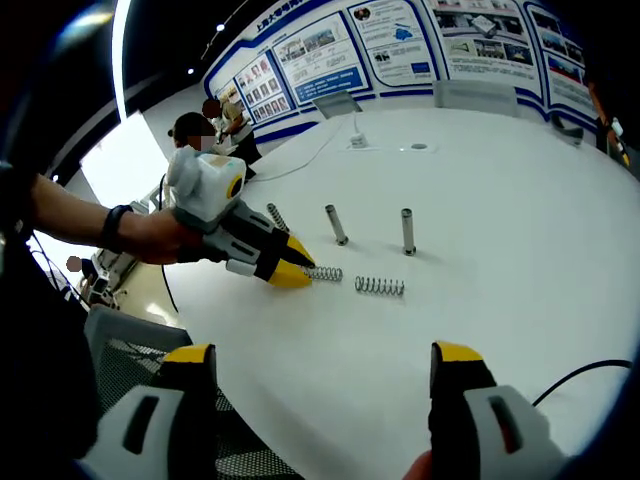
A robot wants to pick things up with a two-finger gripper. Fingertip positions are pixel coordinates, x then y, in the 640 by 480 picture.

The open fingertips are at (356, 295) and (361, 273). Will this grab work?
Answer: Yes

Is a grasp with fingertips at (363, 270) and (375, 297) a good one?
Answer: No

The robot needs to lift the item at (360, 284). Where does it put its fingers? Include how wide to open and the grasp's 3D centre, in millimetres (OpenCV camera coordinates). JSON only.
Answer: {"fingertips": [[348, 270], [390, 300]], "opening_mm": 66, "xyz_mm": [47, 40, 220]}

